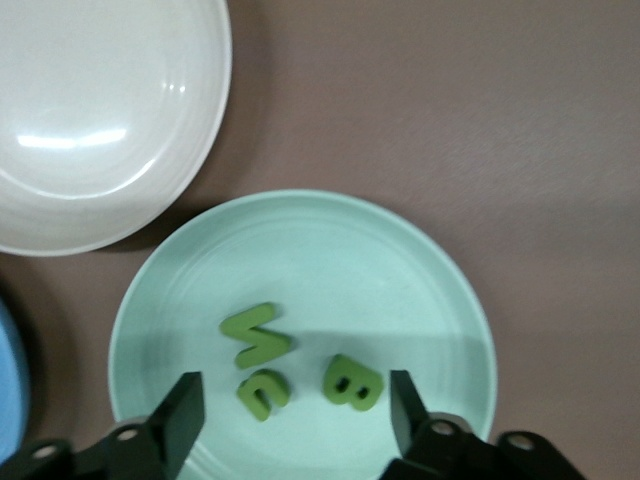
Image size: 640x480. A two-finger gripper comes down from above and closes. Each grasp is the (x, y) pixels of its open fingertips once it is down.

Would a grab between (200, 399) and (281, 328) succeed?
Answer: No

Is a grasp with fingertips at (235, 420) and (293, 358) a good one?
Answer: Yes

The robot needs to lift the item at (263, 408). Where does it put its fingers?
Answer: [[235, 413], [294, 365]]

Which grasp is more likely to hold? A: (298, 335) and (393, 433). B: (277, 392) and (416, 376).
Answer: A

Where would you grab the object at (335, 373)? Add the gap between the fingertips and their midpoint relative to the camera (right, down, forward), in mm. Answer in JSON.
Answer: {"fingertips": [[334, 416], [369, 344]], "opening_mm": 47, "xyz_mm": [16, 77, 212]}

